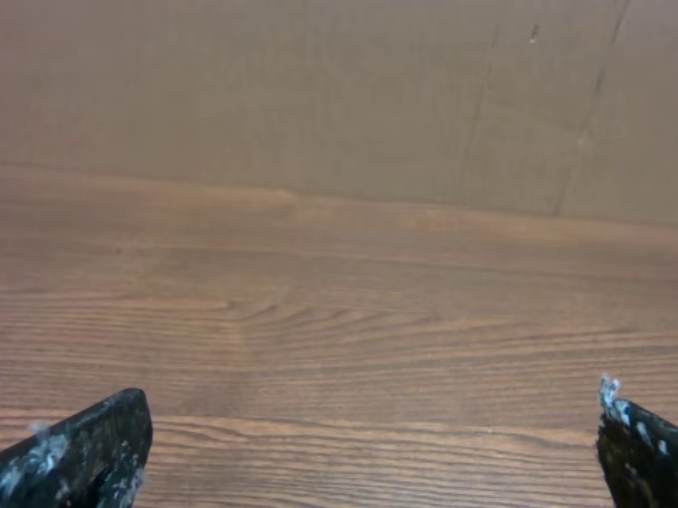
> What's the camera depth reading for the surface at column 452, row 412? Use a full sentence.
The photo places the surface at column 452, row 412 at a depth of 12.2 inches.
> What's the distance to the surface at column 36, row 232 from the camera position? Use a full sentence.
As far as I can tell, the surface at column 36, row 232 is 18.9 inches from the camera.
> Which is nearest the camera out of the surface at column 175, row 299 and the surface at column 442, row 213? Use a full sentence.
Between the surface at column 175, row 299 and the surface at column 442, row 213, the lens is nearest to the surface at column 175, row 299.
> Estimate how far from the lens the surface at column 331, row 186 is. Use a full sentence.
The surface at column 331, row 186 sits 24.4 inches from the camera.
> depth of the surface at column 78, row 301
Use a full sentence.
Relative to the camera, the surface at column 78, row 301 sits at a depth of 15.4 inches.
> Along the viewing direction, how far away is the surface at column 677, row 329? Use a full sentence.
The surface at column 677, row 329 appears at a camera distance of 16.1 inches.
